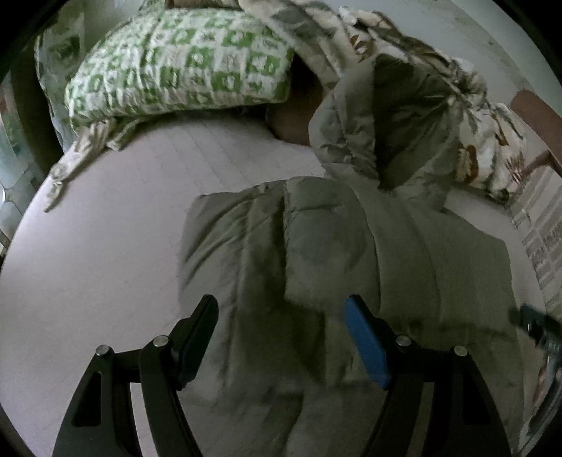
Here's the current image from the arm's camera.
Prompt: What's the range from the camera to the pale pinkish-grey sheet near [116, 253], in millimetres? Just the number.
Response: 204

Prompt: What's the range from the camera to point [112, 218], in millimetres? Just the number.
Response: 227

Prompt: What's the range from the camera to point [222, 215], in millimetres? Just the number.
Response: 185

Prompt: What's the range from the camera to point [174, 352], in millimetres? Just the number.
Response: 68

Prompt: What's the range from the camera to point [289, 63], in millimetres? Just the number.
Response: 223

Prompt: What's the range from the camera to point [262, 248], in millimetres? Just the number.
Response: 174

